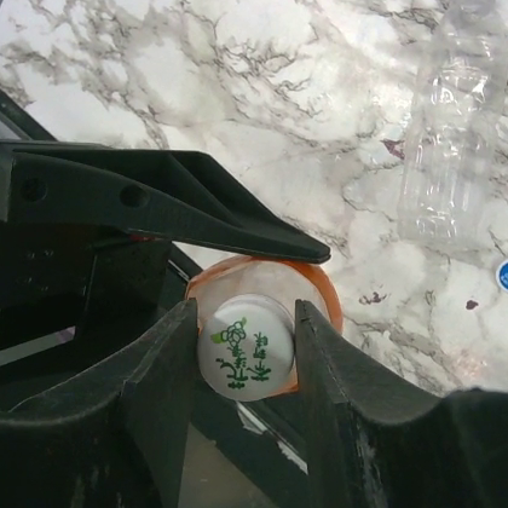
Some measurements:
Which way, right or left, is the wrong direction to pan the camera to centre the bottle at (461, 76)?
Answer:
Left
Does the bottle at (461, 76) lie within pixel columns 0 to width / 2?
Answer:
No
